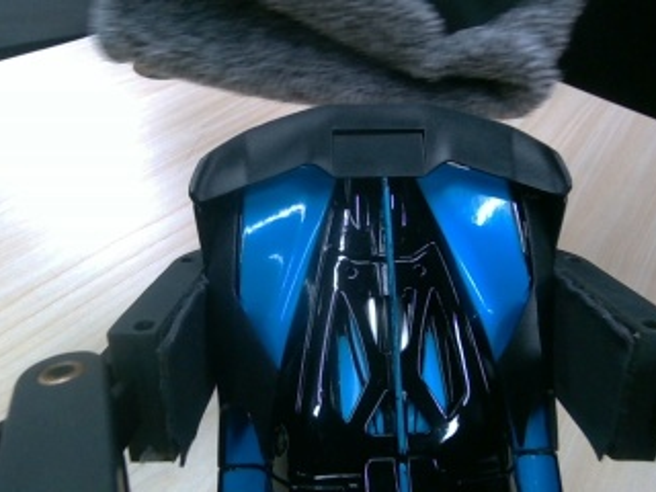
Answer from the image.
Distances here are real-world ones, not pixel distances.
The direct distance between the spot at pixel (527, 259) and the spot at pixel (454, 146) works out to 2.3 cm.
The direct distance between the spot at pixel (324, 162) and the spot at pixel (525, 21) works out to 8.5 cm.
The direct distance between the spot at pixel (247, 150) and the spot at pixel (351, 228) works out to 2.2 cm.
